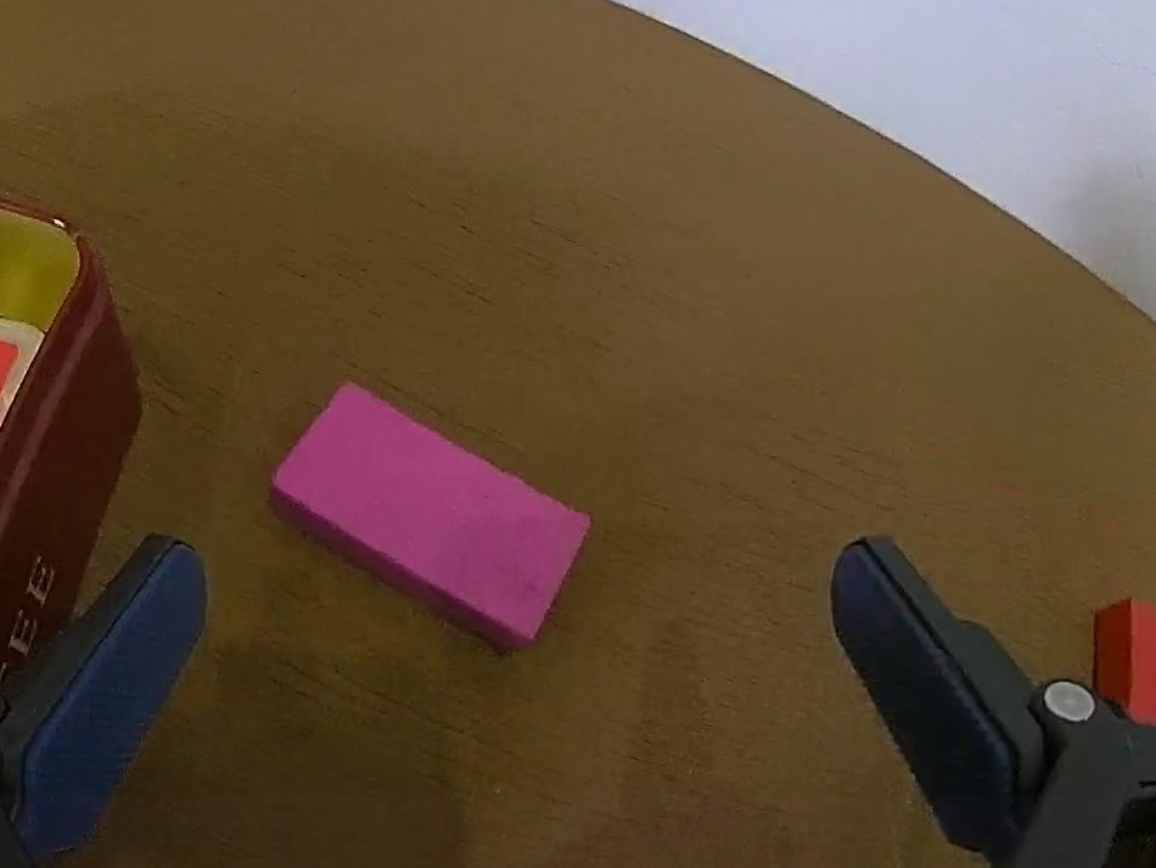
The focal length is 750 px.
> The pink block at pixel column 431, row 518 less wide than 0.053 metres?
Yes.
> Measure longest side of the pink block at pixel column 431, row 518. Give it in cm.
I'd guess 6 centimetres.
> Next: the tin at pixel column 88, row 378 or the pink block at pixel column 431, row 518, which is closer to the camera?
The tin is nearer the lens.
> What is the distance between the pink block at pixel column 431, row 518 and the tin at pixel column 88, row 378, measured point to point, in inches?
That's roughly 3 inches.
